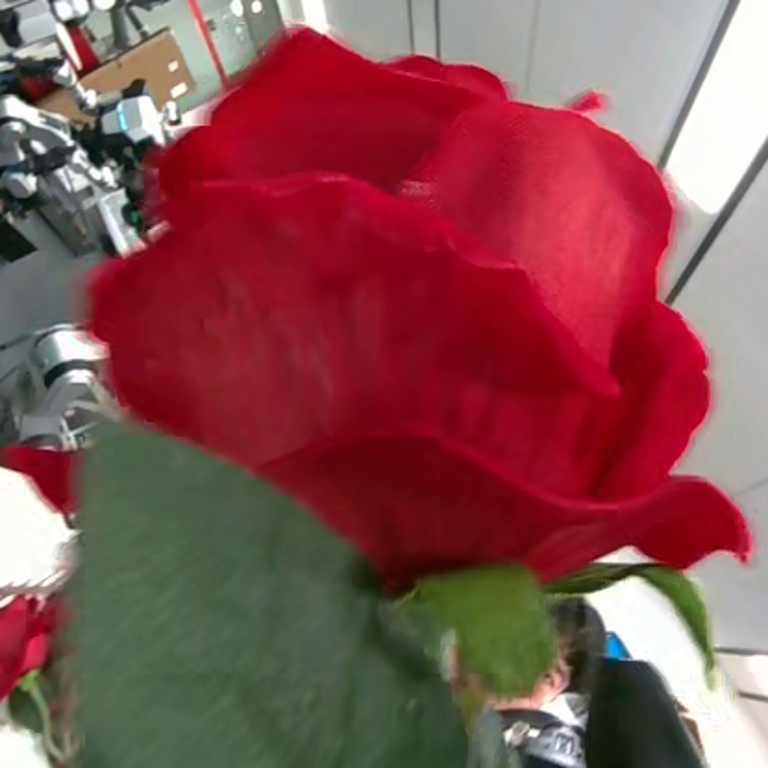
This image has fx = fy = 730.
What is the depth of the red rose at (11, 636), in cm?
57.1
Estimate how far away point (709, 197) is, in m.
2.858
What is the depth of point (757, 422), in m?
3.381
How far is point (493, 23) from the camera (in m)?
3.736
